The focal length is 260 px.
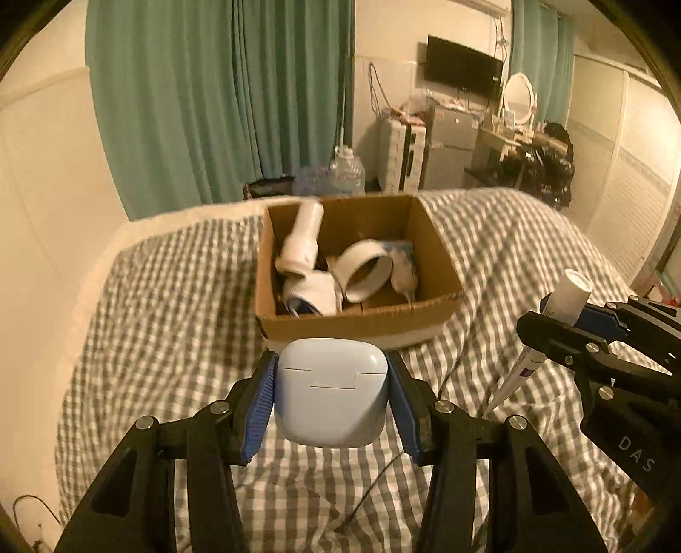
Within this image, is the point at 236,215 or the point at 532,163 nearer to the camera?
the point at 236,215

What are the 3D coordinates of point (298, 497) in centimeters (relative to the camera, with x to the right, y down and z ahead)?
(-2.8, 17.9, 17.6)

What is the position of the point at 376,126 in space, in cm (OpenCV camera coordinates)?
(38.2, -136.4, 182.8)

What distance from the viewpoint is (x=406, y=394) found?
0.085 meters

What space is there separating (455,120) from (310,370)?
2055 mm

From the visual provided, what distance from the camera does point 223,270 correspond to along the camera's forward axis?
39.5cm

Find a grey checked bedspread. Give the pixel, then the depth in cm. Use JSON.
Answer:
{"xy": [170, 298], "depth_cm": 35.2}

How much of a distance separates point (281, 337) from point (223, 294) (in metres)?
0.149

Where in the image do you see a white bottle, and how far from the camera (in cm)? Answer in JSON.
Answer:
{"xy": [300, 240], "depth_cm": 31.3}

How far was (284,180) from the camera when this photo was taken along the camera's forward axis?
2129 millimetres

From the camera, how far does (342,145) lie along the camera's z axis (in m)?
1.982

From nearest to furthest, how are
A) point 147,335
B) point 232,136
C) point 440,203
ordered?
1. point 147,335
2. point 440,203
3. point 232,136

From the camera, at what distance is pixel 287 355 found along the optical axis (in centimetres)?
10.4

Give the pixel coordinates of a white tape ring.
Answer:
(366, 270)

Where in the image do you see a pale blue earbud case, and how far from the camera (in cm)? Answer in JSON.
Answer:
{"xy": [330, 396], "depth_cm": 9.6}

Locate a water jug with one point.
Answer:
(347, 172)

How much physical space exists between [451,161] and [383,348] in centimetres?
192.7

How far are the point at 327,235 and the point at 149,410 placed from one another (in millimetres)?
337

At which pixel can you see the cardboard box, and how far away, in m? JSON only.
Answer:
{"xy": [362, 317], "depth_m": 0.242}

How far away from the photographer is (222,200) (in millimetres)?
1533

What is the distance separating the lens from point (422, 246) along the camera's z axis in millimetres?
349

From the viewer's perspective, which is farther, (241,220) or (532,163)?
(532,163)

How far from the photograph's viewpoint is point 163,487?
0.047 metres
